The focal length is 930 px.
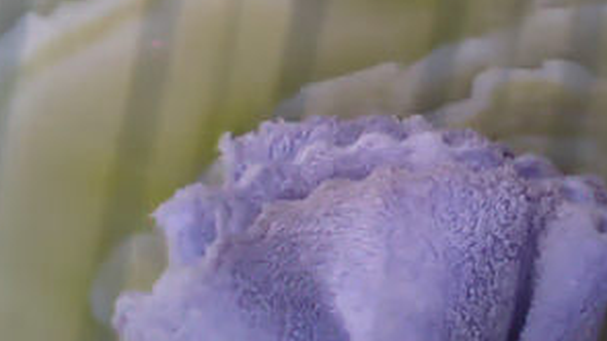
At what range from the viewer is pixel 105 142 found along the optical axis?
0.273 metres

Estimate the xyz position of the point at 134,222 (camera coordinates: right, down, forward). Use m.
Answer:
(-0.047, 0.015, 0.273)

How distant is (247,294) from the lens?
188 mm

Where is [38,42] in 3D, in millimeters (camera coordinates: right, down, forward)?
(-73, -36, 273)

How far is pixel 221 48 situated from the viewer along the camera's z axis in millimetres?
269

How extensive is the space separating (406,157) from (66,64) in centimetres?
11.3

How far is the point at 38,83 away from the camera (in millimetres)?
274

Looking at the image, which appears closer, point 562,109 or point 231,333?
point 231,333

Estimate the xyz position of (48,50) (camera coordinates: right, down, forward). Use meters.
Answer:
(-0.070, -0.034, 0.273)

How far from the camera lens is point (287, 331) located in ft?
0.601

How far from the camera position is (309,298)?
0.601 ft

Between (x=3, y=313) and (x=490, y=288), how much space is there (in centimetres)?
15.9

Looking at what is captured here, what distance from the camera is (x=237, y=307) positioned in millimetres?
189

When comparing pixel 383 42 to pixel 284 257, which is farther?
pixel 383 42

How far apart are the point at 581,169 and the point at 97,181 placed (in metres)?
0.138

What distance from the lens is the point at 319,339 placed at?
0.180 meters

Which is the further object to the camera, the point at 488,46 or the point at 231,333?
the point at 488,46

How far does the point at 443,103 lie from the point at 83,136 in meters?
0.102

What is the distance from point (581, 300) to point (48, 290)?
15.9 centimetres

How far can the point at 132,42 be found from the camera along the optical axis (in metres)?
0.271
